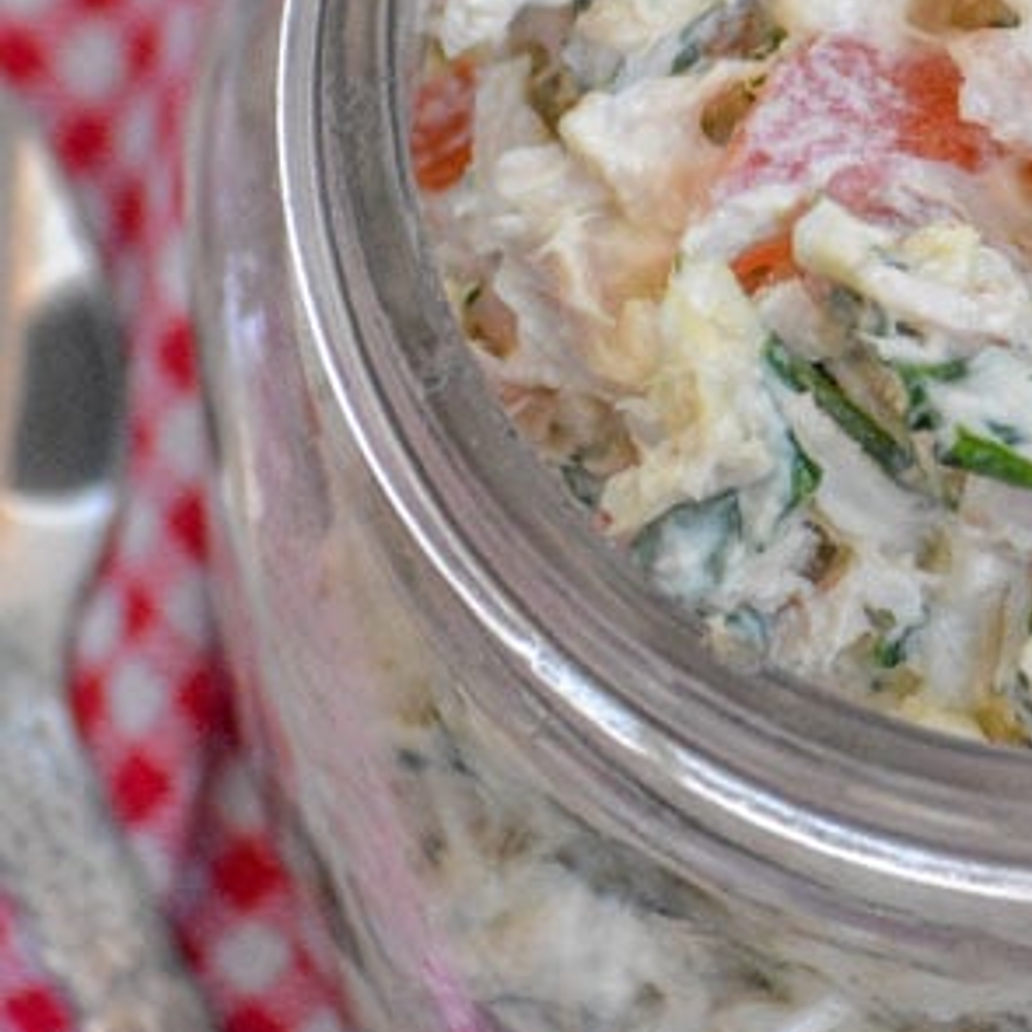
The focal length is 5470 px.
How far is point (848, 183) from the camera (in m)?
0.267
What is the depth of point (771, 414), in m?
0.260
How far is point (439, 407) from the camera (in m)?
0.264
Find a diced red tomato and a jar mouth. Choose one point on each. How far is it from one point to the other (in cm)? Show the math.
Diced red tomato: at (851, 138), depth: about 26.9 cm
Jar mouth: at (1005, 795), depth: about 25.6 cm
Difference in the image plane: about 3.2 cm
Depth difference = 26.9 - 25.6 = 1.3 cm
Straight-line distance = sqrt(difference in the image plane^2 + depth difference^2) = sqrt(3.2^2 + 1.3^2) = 3.5 cm
